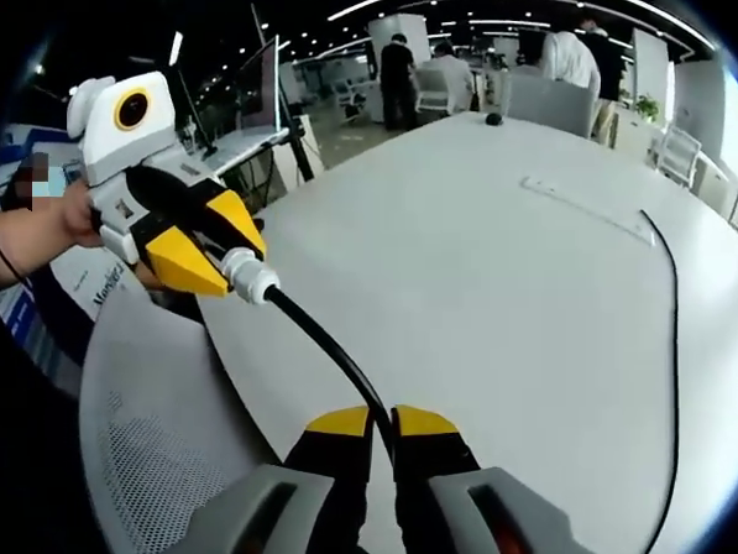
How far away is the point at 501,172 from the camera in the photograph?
1.535 ft

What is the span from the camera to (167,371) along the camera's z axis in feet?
0.728

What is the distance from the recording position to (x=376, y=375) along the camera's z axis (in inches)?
9.30

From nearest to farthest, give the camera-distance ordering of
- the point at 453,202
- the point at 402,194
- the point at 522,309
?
the point at 522,309
the point at 453,202
the point at 402,194

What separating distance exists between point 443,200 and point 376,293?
0.223 metres

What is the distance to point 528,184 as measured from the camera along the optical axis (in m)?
0.420

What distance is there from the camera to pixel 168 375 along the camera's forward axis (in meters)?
0.219

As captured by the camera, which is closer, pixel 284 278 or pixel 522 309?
pixel 522 309

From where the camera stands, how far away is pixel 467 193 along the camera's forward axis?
42.7 cm

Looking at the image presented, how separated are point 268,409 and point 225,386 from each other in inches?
3.46

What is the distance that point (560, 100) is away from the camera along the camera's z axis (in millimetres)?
679

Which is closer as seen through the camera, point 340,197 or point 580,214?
point 580,214

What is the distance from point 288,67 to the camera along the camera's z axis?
11.813 feet

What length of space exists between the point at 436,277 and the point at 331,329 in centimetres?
13.7

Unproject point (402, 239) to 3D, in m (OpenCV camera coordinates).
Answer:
(0.048, -0.054, 0.372)

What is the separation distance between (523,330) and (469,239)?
15.6 cm

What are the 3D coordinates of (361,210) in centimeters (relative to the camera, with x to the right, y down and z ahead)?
(-1.3, -11.6, 45.0)
